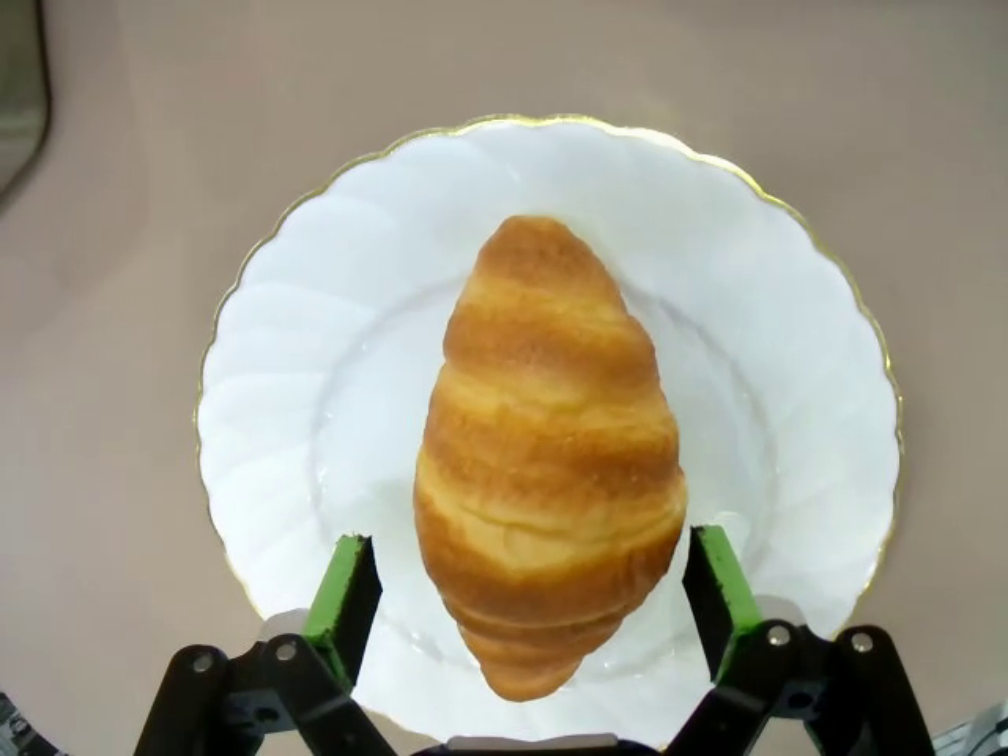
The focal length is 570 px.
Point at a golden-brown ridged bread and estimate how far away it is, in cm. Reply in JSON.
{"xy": [544, 441], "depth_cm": 11.7}
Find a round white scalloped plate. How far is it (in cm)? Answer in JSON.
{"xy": [317, 396], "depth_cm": 16.1}
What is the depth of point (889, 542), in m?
0.154
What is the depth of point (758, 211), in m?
0.121
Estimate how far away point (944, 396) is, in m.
0.137
